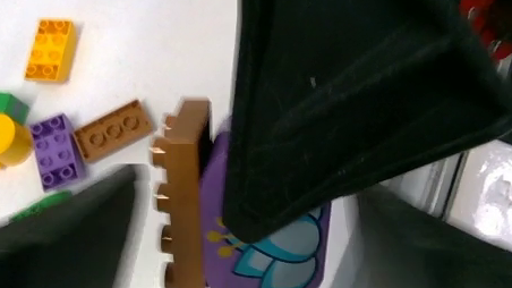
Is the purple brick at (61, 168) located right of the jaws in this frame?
nope

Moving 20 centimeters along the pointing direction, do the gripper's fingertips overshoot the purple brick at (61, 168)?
yep

